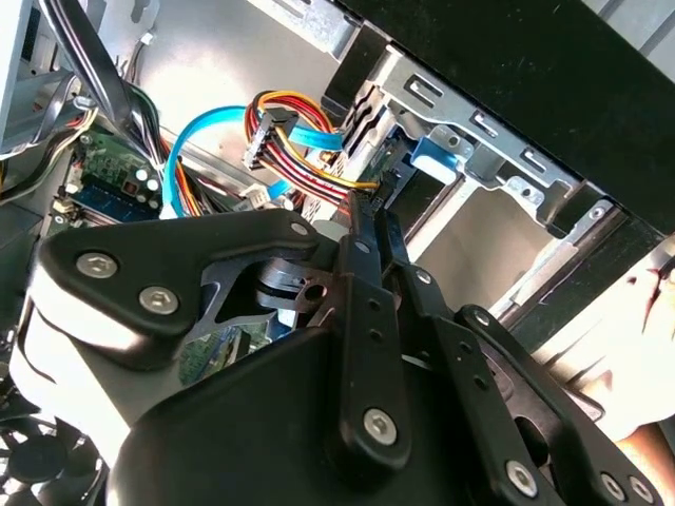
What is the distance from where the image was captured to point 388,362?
0.258 ft

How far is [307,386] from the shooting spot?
0.074 m

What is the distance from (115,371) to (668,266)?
1.351 ft

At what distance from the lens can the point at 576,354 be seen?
0.412 m

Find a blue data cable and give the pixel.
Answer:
(188, 134)

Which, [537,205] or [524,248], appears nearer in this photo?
[537,205]

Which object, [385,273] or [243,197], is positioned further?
[243,197]

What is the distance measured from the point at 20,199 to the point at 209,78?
178 millimetres

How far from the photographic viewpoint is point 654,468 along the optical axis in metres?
0.502

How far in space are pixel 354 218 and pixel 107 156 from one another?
23.6 centimetres

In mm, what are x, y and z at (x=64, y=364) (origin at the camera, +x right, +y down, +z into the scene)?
(-46, 19, 70)

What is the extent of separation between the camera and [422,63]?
0.123 meters

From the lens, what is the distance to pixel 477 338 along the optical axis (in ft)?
0.355

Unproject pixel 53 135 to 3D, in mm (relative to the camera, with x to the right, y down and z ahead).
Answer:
(-196, -80, 287)

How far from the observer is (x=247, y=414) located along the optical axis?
0.211 feet

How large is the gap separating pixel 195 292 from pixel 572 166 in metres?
0.122

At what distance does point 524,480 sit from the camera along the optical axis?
0.065 metres

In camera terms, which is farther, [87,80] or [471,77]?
[87,80]
